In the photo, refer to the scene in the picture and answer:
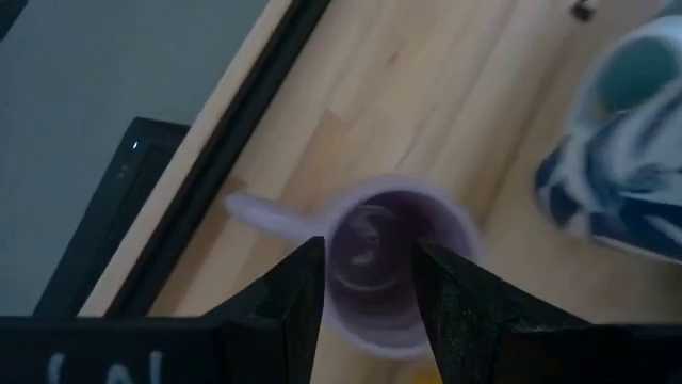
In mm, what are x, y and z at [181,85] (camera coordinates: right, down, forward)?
(-491, -332, 1042)

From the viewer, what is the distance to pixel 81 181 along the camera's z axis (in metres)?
1.003

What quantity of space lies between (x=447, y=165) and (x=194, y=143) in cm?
18.1

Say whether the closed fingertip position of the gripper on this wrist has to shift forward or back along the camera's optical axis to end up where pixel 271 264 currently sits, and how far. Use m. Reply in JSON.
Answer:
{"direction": "forward", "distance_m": 0.135}

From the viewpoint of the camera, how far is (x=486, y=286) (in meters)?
0.072

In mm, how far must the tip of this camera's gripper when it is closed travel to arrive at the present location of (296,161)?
153

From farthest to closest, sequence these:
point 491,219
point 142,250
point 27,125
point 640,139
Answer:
point 27,125, point 491,219, point 142,250, point 640,139

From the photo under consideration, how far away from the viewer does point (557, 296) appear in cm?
24.2

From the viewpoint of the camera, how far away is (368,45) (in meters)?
0.257

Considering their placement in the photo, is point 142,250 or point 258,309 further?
point 142,250

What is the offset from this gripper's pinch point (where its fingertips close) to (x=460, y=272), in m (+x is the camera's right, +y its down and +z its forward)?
(0.017, -0.001, -0.031)

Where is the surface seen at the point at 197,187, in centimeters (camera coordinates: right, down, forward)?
(-9.6, -0.5, 22.8)

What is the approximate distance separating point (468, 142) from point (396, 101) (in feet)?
0.204

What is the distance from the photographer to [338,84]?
255 mm

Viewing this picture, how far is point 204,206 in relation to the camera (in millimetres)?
236

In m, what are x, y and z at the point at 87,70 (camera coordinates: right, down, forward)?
(-0.763, -0.371, 1.019)

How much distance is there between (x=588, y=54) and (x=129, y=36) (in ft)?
3.930

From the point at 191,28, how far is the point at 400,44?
102.7 centimetres

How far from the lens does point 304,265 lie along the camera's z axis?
3.25 inches

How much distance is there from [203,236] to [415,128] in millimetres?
172

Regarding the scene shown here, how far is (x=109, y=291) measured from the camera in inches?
8.73

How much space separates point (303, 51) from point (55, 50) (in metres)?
1.171

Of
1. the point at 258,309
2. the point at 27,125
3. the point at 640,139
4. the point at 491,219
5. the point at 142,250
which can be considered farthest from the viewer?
the point at 27,125

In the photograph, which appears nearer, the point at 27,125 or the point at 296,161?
the point at 296,161

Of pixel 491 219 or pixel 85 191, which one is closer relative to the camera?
pixel 491 219

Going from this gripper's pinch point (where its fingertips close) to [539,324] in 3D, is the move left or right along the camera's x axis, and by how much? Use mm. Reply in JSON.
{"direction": "right", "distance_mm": 23}

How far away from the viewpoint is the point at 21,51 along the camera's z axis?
3.306ft
